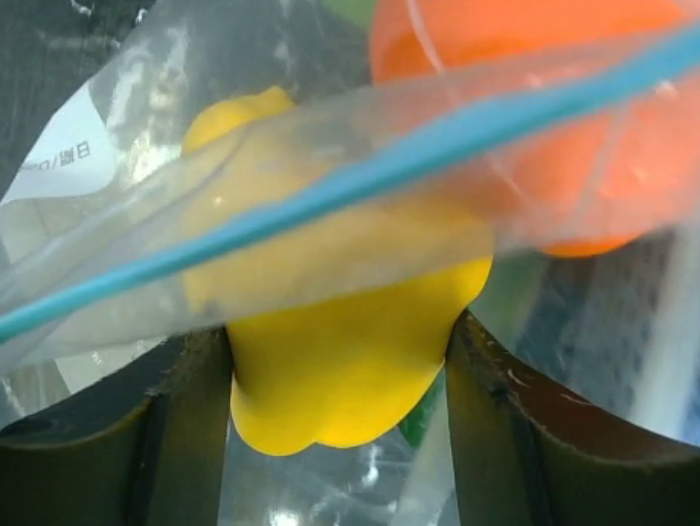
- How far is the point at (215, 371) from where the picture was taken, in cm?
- The camera is 11.6 cm from the point at (215, 371).
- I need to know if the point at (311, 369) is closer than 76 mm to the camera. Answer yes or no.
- no
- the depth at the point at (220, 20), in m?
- 0.201 m from the camera.
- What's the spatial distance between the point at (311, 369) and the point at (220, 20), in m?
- It's about 0.133 m.
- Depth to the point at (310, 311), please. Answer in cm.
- About 11.8 cm.
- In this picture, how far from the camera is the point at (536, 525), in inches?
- Approximately 2.7 in.
